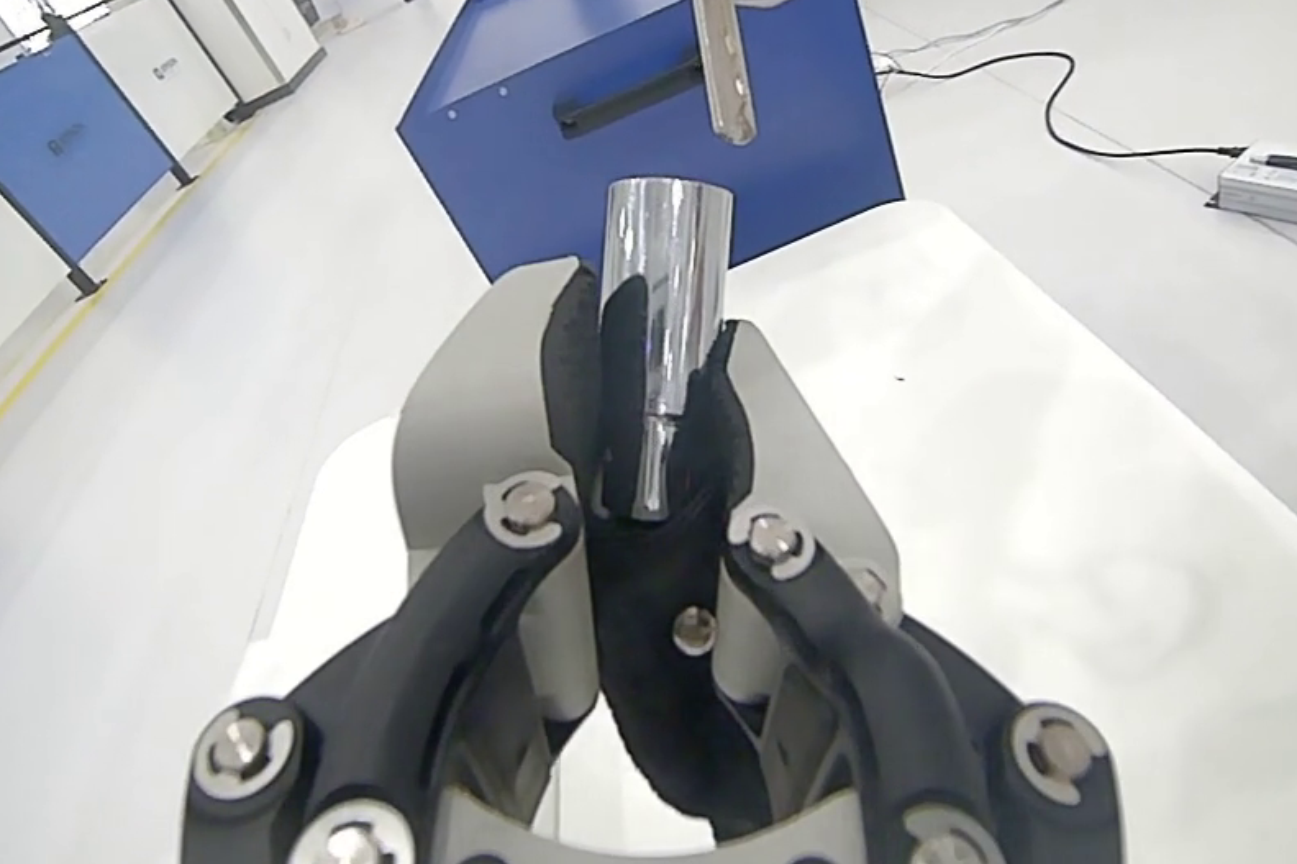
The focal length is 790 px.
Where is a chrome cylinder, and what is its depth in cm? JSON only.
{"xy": [664, 230], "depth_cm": 12.4}
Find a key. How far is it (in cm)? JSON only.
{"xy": [715, 13], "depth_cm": 12.6}
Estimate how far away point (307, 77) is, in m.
6.213
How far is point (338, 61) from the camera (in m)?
6.196
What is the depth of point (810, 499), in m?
0.097
